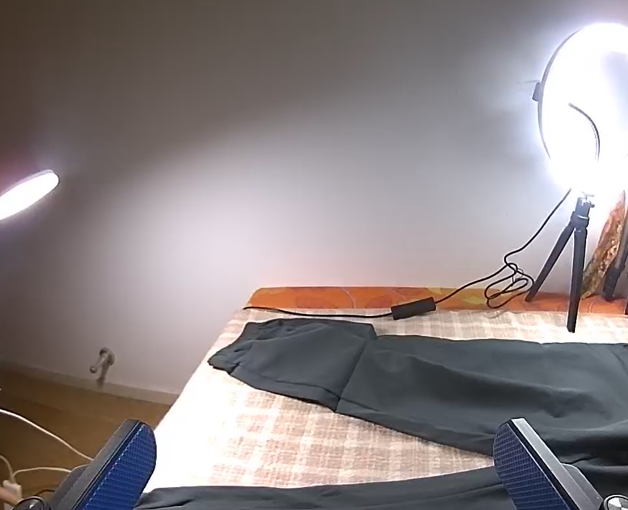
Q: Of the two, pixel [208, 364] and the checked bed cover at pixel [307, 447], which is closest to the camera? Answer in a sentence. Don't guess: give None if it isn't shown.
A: That would be the checked bed cover at pixel [307, 447].
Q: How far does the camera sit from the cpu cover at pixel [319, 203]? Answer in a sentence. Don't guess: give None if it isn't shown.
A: None
